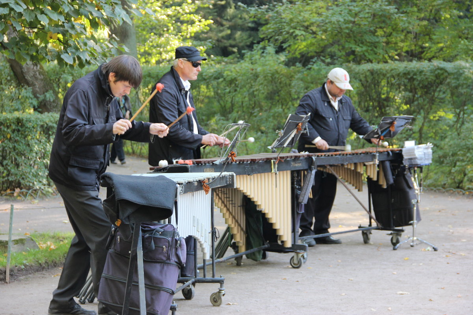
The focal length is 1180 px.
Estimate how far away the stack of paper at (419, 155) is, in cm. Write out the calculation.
Edges: (402, 153), (432, 153)
Actual span ≈ 34.7 cm
Span in the image = 432 − 402 = 30 px
Depth = focal length × actual span / span in the image = 1180 × 34.7 / 30 = 1364.9 cm
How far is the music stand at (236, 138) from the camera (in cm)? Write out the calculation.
Edges: (250, 124), (214, 163)
Actual span ≈ 41.6 cm
Span in the image = √((250 − 214)² + (163 − 124)²) = 53 px
Depth = focal length × actual span / span in the image = 1180 × 41.6 / 53 = 926.2 cm
